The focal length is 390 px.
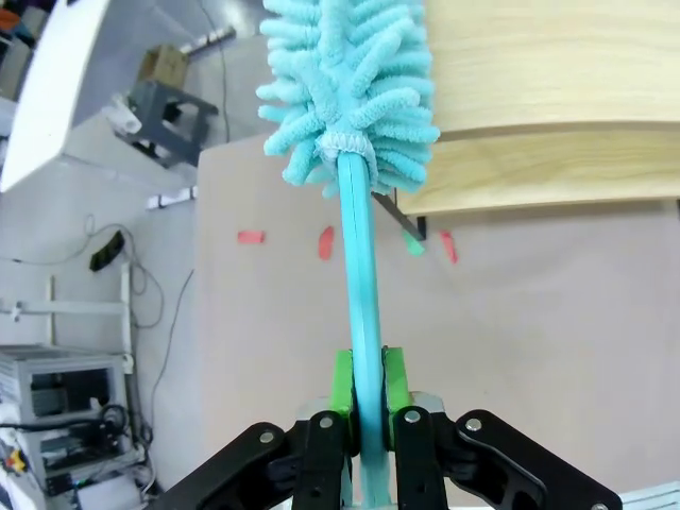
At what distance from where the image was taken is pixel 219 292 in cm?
63.3

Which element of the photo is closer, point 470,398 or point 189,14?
point 470,398

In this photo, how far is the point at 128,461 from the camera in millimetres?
1626

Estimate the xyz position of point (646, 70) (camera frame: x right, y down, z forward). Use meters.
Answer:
(0.169, -0.107, 0.147)

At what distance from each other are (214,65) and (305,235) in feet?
5.983

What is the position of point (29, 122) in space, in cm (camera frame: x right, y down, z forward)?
(-124.4, -54.8, 107.8)

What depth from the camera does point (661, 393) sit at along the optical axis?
386mm

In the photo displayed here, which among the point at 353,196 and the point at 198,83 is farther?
the point at 198,83

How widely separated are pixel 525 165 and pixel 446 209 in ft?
0.297

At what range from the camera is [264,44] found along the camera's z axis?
1802 millimetres

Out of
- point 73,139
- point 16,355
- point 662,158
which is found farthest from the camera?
point 73,139

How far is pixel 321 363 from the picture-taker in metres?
0.560

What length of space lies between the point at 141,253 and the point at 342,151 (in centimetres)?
205.2

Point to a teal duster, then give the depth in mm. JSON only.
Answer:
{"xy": [351, 86], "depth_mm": 126}

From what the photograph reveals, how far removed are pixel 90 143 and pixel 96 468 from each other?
2.077 meters

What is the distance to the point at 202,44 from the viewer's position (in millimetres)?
1911

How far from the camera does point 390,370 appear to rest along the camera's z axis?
12.8 centimetres

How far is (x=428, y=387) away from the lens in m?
0.504
